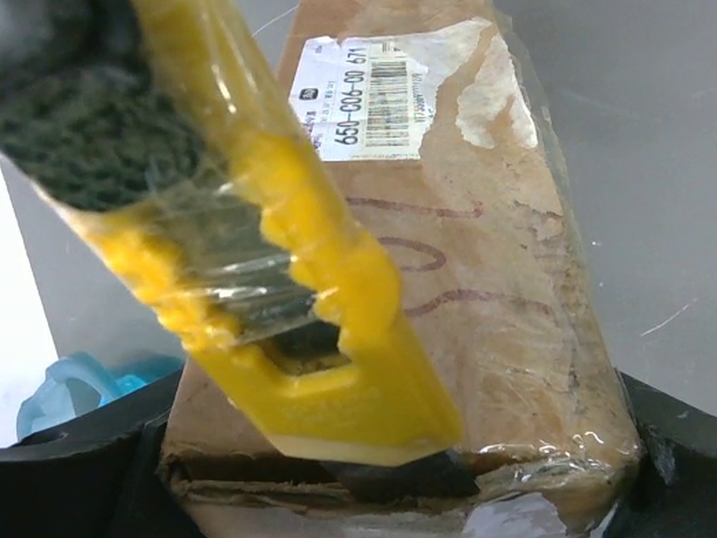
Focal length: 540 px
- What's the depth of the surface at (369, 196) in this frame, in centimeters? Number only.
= 11.3
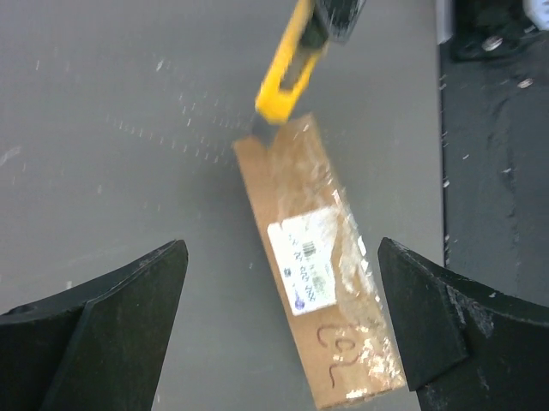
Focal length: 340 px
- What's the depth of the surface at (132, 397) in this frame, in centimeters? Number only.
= 9.8
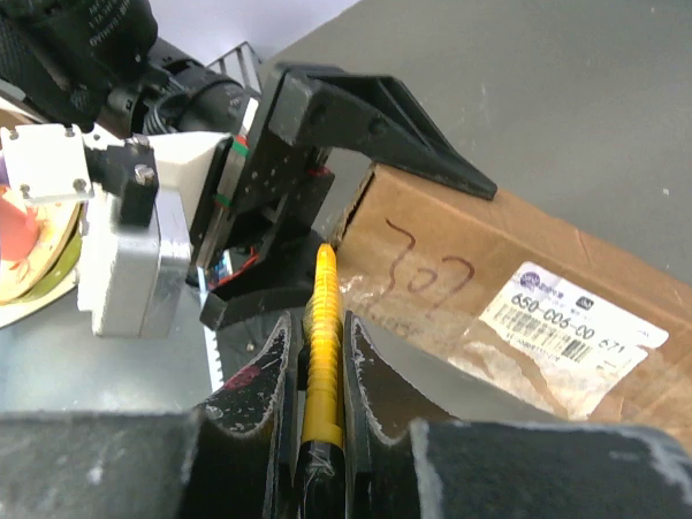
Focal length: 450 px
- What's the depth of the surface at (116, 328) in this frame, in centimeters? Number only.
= 13.5
